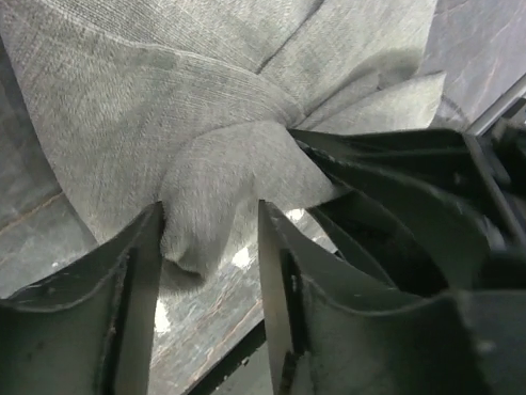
- the cloth near (177, 33) offset from gripper (L/R): left: 12 mm
- the cloth near (177, 33) forward offset from the fingertips along the gripper's pointing direction: 54 mm
